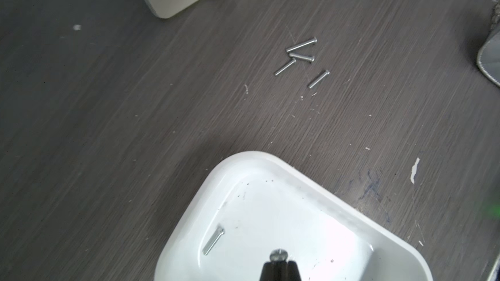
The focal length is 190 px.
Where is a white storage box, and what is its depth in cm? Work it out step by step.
Pixel: (186, 226)
Edge pixels: (164, 247), (412, 247)
Size in the image = 412 - 164 = 248 px
Real size ~ 22.6 cm
Distance from the camera = focal length * real size / size in the image = 190 * 22.6 / 248 = 17.3 cm
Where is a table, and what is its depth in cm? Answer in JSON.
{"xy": [114, 118], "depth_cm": 22.3}
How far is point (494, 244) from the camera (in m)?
0.26
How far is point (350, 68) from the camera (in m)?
0.26
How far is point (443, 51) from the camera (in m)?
0.28
